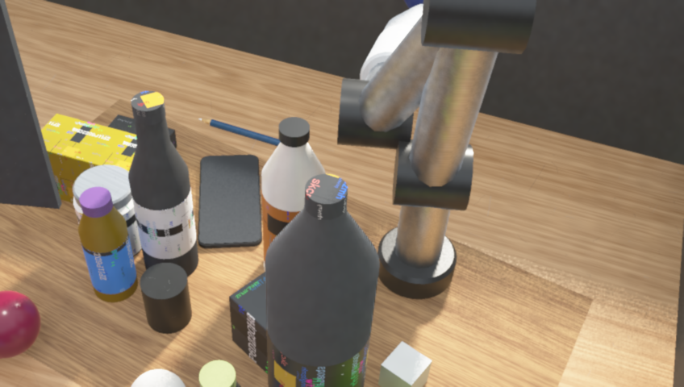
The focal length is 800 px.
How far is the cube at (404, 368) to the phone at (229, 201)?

~31.5 centimeters

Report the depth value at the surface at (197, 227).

~94.2 centimeters

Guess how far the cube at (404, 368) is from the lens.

~77.7 centimeters

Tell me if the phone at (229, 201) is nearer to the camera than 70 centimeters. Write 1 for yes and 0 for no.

0

